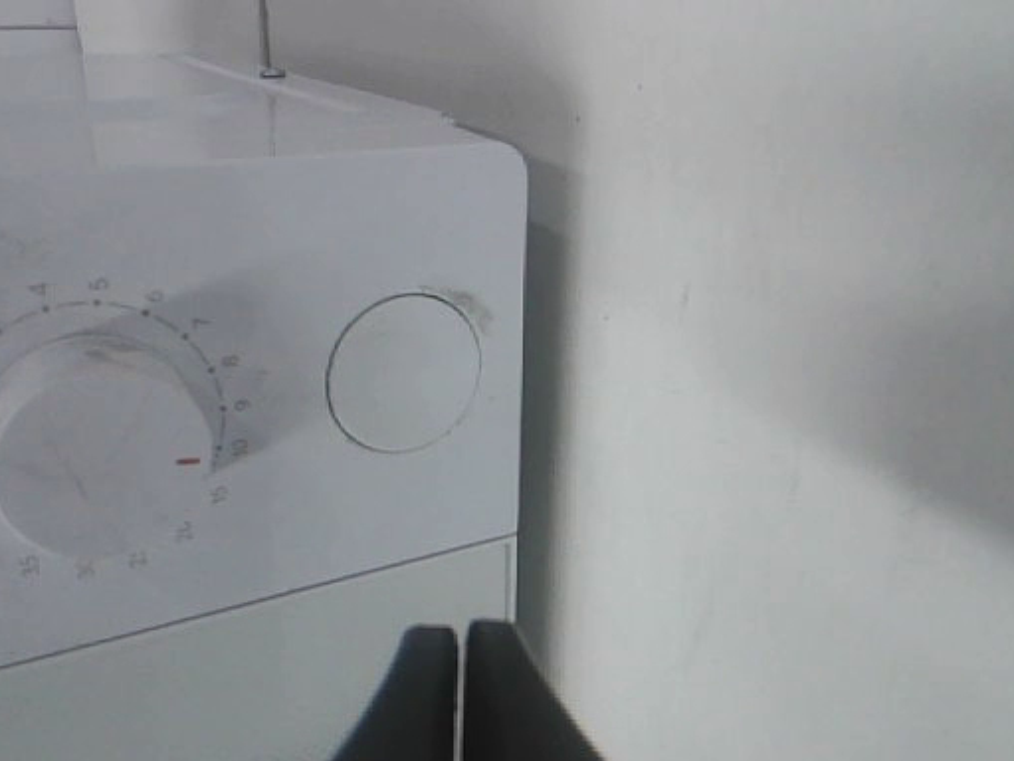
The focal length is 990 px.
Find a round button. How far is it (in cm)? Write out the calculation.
Position in the image: (403, 377)
Opposite edges: (404, 296), (404, 450)
Span in pixels = 450 − 296 = 154 px
Actual span ≈ 3.4 cm
Depth = focal length × actual span ÷ span in pixels = 990 × 3.4 ÷ 154 = 21.9 cm
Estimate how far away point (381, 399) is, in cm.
20.9
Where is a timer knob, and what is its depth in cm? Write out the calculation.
Position in the image: (94, 427)
Opposite edges: (82, 336), (113, 554)
Span in pixels = √((113 − 82)² + (554 − 336)²) = 220 px
Actual span ≈ 3.9 cm
Depth = focal length × actual span ÷ span in pixels = 990 × 3.9 ÷ 220 = 17.6 cm
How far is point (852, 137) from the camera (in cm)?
15.1
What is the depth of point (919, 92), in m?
0.139
